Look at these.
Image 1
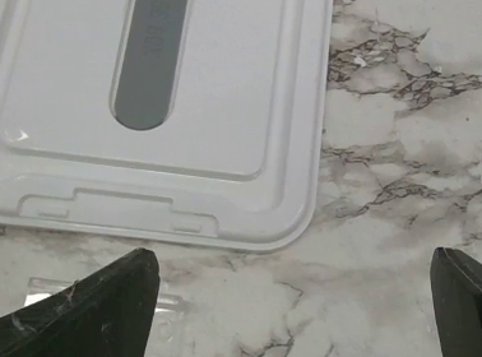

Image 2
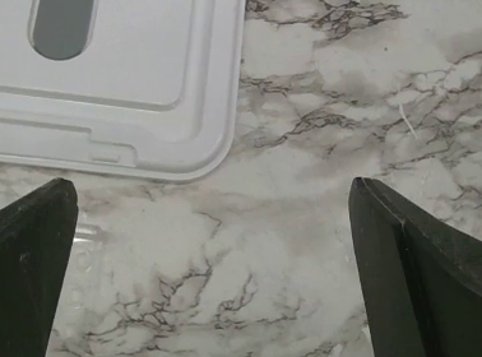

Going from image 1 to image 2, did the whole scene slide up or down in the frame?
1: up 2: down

1

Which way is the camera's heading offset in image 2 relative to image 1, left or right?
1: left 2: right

2

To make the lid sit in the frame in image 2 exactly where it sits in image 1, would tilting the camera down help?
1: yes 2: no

2

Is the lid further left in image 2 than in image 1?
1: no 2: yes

2

